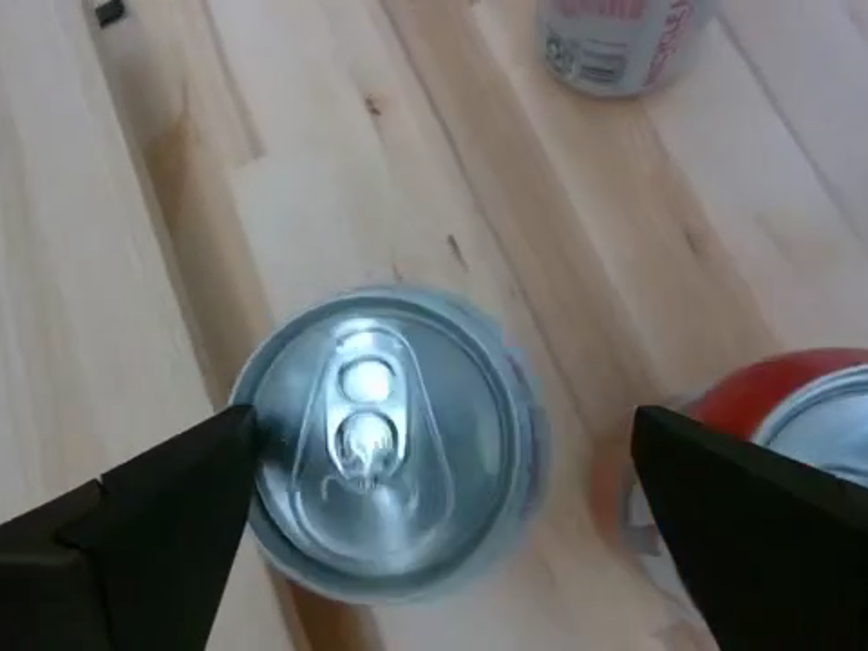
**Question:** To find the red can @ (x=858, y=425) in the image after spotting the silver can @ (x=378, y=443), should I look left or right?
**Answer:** right

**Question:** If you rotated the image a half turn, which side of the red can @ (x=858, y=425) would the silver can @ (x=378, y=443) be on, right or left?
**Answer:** right

